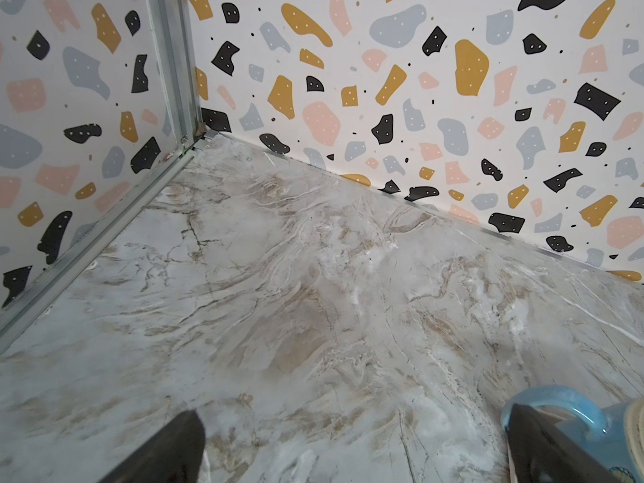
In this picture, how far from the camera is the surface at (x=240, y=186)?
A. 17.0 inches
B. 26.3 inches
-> A
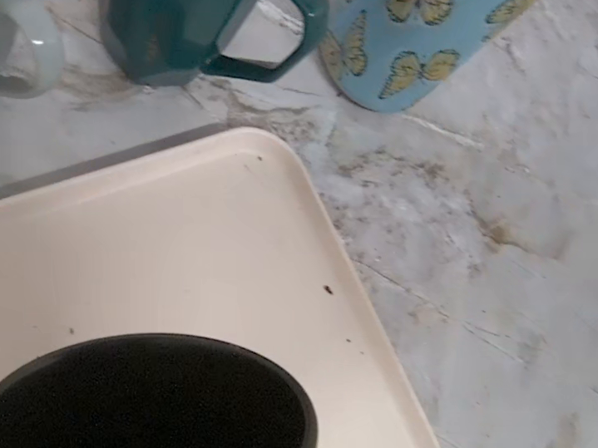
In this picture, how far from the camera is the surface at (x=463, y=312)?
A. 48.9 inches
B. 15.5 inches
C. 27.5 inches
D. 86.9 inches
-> B
